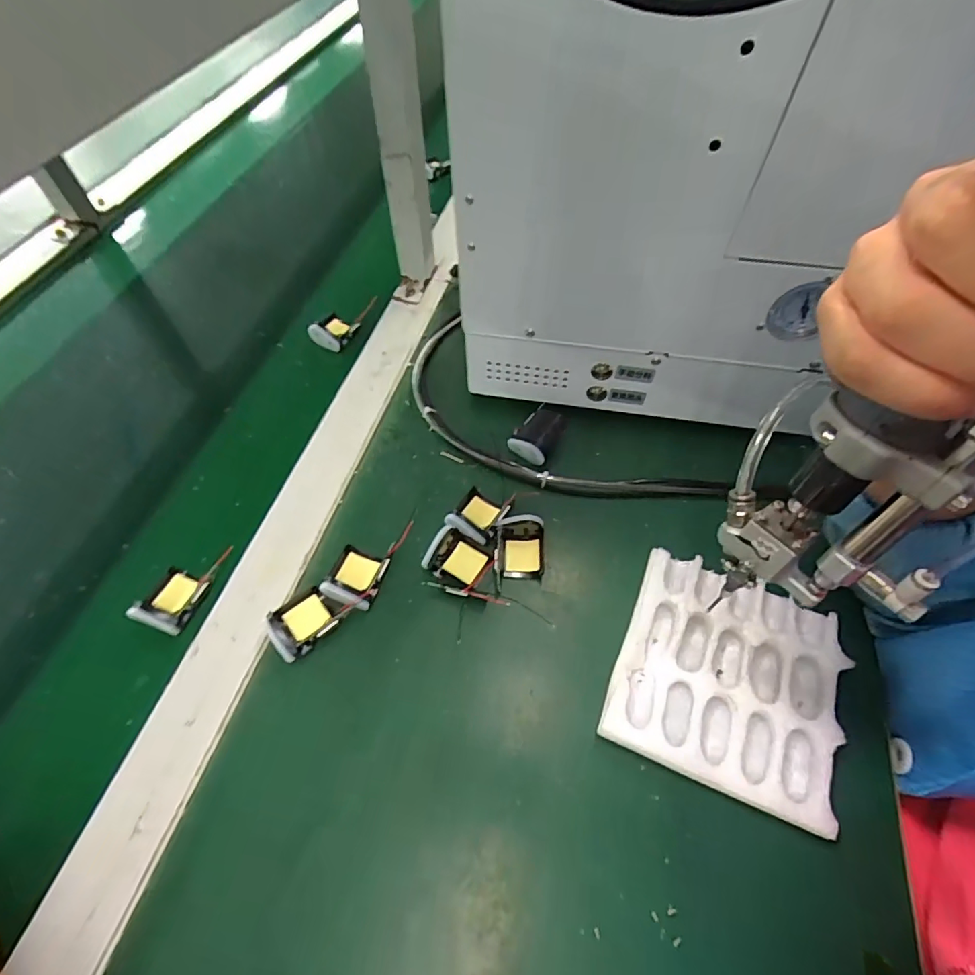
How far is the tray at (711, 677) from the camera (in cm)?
31.5
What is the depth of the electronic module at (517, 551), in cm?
36.6
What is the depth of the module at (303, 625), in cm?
33.9
